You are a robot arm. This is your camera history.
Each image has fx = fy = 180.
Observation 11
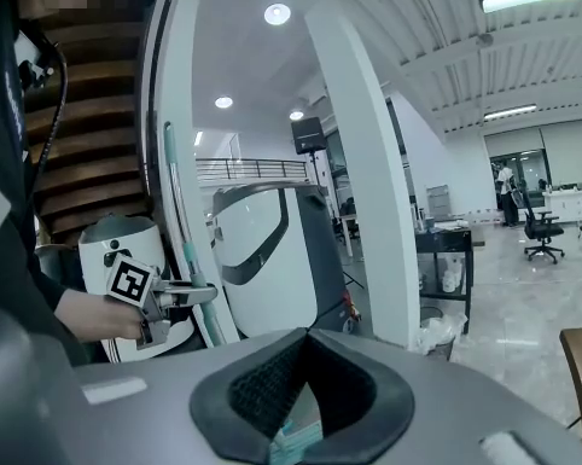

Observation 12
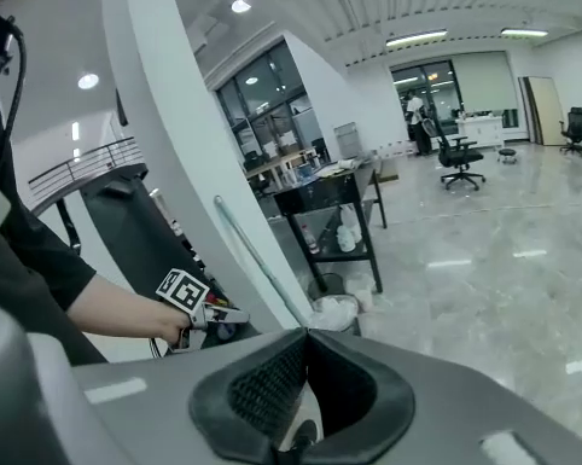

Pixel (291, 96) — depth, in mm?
5136 millimetres

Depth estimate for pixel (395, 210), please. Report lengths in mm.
2087 millimetres

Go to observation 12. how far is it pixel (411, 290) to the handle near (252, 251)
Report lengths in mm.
1095 millimetres

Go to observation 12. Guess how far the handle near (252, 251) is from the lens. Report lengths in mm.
576 millimetres

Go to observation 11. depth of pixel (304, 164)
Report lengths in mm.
7725 millimetres

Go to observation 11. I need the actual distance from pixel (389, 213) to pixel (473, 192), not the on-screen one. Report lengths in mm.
5459 millimetres

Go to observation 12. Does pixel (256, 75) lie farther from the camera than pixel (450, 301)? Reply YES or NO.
YES

